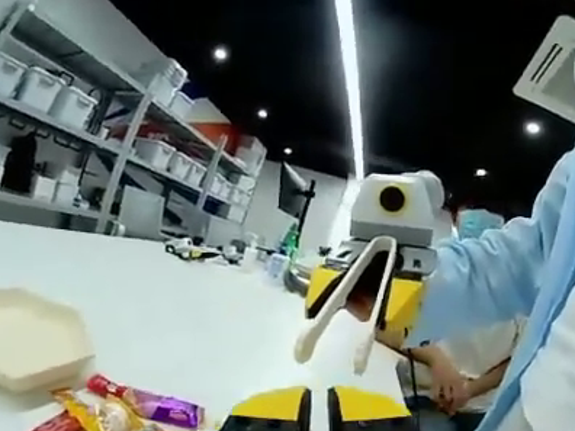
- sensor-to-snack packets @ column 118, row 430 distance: 0.19 m
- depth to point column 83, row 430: 0.16 m
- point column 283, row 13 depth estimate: 2.50 m
